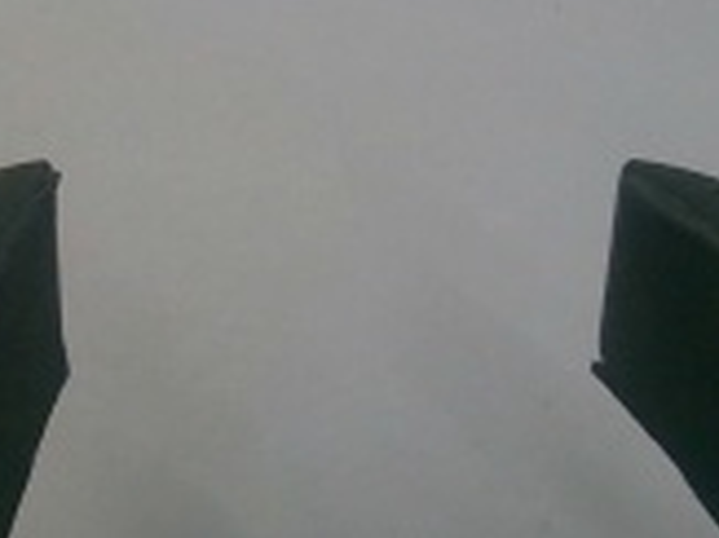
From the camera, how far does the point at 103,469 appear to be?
0.499ft

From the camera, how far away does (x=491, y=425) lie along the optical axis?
166mm

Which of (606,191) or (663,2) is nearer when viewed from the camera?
(606,191)

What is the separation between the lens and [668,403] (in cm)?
9.8

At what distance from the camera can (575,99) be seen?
0.714 ft

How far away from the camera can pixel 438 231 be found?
19.0cm

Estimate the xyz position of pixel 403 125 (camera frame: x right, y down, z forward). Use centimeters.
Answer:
(0.9, -3.1, 20.7)

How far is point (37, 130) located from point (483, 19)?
109 millimetres

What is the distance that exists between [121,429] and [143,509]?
0.014 metres

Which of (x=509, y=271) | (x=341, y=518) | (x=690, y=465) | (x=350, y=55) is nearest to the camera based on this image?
(x=690, y=465)

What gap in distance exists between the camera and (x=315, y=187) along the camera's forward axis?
7.61 inches

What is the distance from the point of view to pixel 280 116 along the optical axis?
0.671 feet

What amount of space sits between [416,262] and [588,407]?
0.039 m

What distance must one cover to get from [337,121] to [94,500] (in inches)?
3.77

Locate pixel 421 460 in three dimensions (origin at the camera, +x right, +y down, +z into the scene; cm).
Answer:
(0.9, 3.0, 16.1)

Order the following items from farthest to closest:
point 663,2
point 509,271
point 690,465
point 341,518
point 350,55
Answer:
point 663,2, point 350,55, point 509,271, point 341,518, point 690,465

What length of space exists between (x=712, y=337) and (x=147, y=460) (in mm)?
94

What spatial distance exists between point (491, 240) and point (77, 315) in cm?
8.0

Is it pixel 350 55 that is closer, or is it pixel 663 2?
pixel 350 55

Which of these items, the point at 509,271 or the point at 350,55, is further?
the point at 350,55

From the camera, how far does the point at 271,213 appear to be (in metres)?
0.188

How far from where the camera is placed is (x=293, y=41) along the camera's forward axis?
0.723 ft

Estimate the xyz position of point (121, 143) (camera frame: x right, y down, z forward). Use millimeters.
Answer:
(-50, -26, 195)
